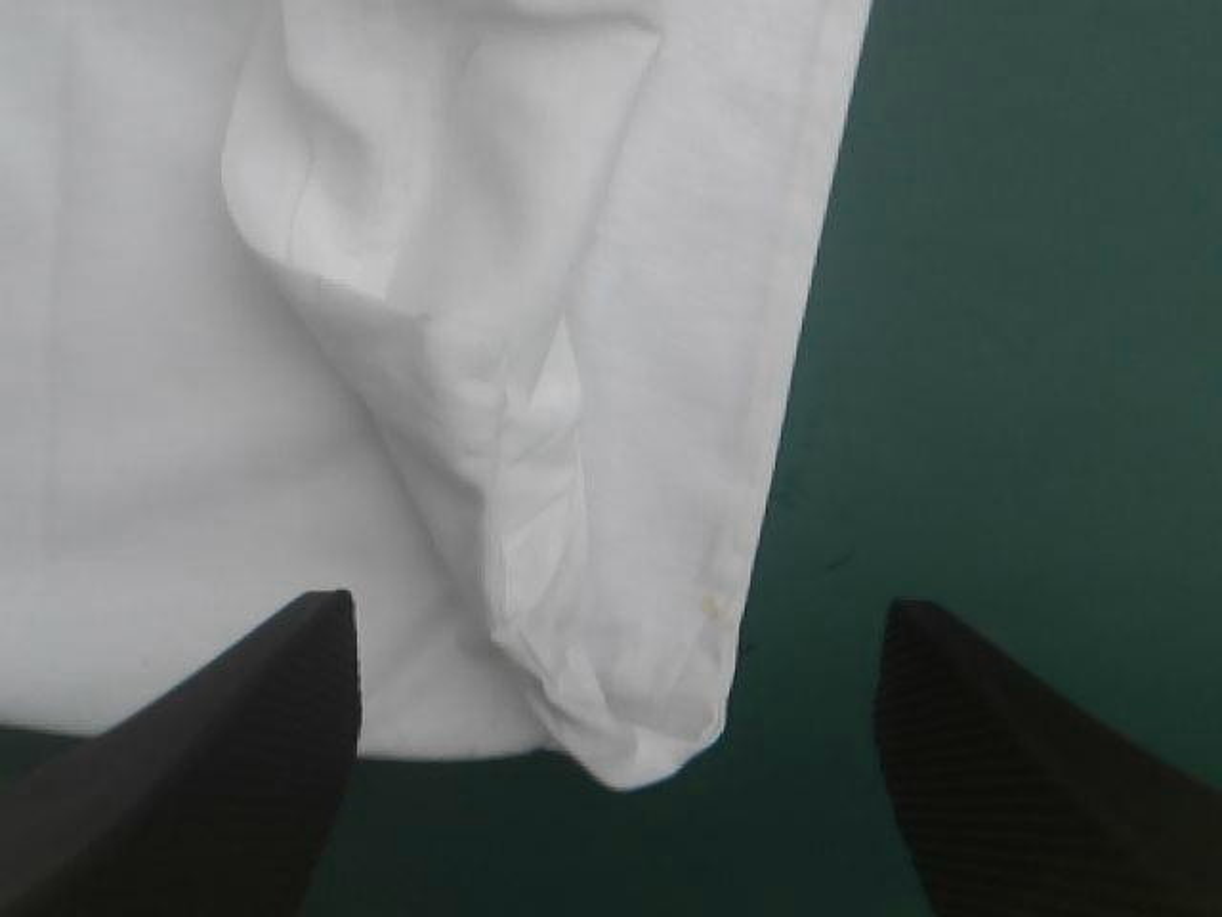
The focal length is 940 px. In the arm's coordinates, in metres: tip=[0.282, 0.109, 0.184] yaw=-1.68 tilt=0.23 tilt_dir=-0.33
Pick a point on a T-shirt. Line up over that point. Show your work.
T-shirt: at (155, 383)
Where the gripper would land: (591, 491)
Gap right in the image ≈ -0.093 m
Gap up in the image ≈ 0.025 m
Image right, in the arm's axes = (cos(yaw), sin(yaw)) = (cos(-1.68), sin(-1.68)) = (-0.109, -0.994)
Image up, in the arm's axes = (-sin(yaw), cos(yaw)) = (0.994, -0.109)
Move = gap right × image right + gap up × image up = -0.093 × (-0.109, -0.994) + 0.025 × (0.994, -0.109) = (0.035, 0.090) m
Goal = tip + move = (0.282, 0.109) + (0.035, 0.090) = (0.317, 0.199) m
Distance to move = √(0.035² + 0.090²) = 0.097 m
Lined up before moving (within 0.02 m)? 0.097 ≥ 0.02, so no
